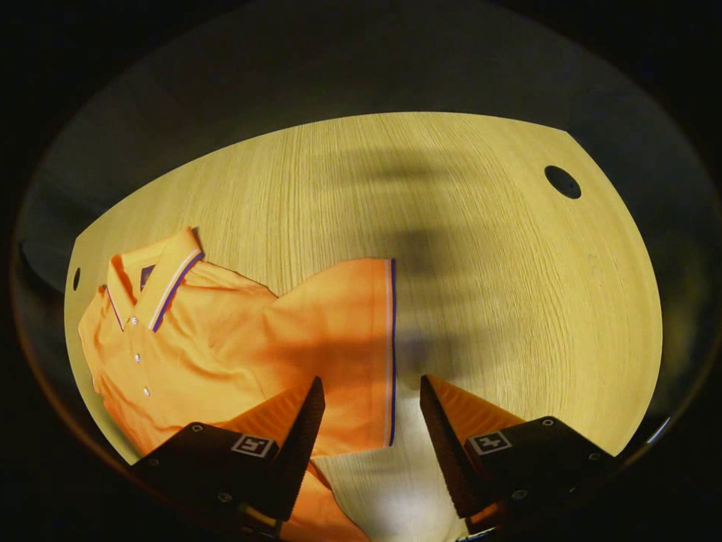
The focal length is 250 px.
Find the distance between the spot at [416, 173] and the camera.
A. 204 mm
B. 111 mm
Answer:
A
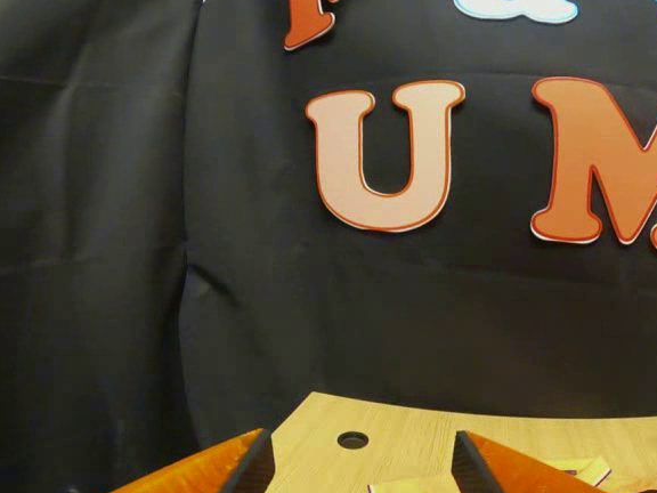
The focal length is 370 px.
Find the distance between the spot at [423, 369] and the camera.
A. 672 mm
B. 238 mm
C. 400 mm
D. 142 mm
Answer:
A
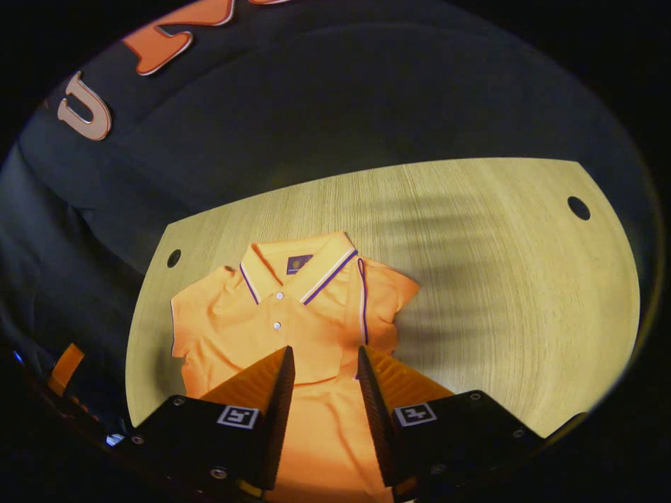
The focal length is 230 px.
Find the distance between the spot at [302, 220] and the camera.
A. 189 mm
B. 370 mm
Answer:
B
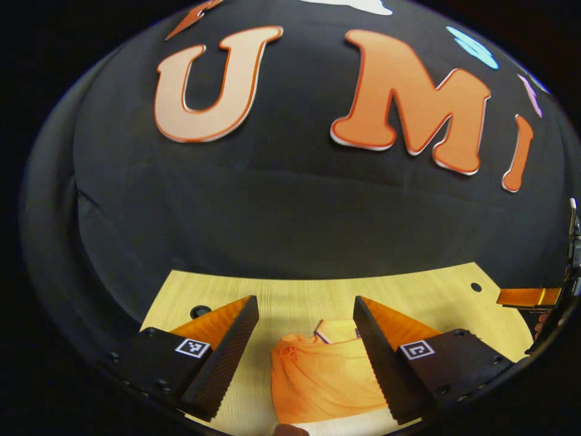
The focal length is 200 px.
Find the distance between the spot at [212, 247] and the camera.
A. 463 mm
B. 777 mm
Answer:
A
